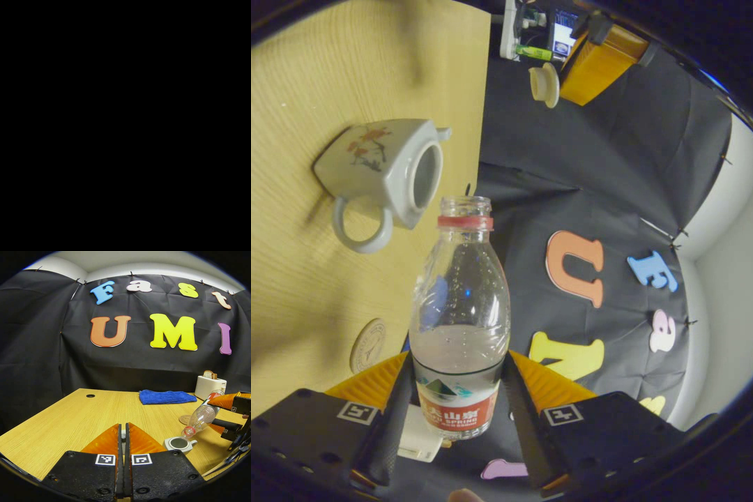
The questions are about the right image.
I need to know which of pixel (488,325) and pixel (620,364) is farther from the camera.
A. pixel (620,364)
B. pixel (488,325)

A

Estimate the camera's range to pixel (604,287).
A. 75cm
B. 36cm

A

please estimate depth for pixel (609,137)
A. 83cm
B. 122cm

A

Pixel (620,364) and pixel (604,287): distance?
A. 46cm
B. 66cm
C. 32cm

C

